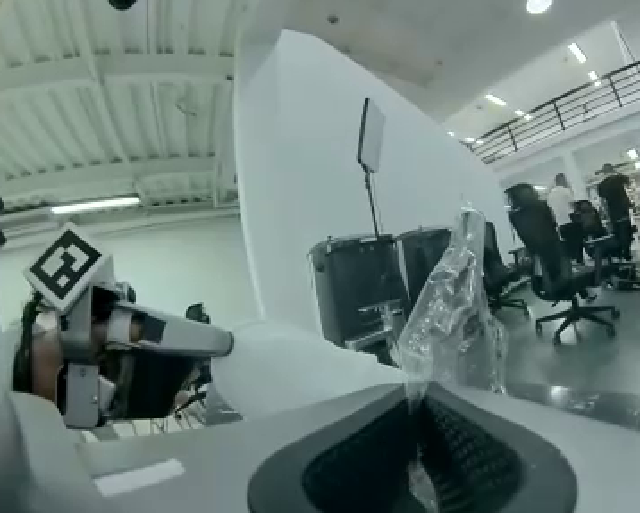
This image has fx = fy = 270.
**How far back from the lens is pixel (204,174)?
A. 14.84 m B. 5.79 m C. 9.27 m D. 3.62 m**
D

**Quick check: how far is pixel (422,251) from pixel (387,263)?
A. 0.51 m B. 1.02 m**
A

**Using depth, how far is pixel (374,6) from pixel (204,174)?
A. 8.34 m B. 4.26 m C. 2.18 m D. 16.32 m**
B

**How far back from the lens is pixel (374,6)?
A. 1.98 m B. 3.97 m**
B

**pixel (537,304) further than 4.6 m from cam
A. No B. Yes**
A

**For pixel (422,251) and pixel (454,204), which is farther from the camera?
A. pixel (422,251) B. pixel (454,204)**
B

